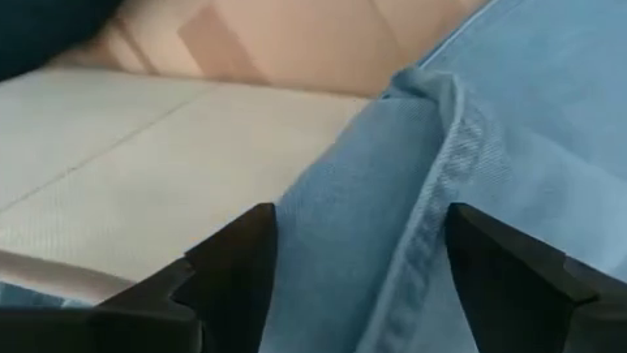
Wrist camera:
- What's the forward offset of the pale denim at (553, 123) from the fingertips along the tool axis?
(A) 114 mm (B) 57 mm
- (A)
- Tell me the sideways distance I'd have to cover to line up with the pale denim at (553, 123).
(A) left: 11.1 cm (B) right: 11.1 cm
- (B)
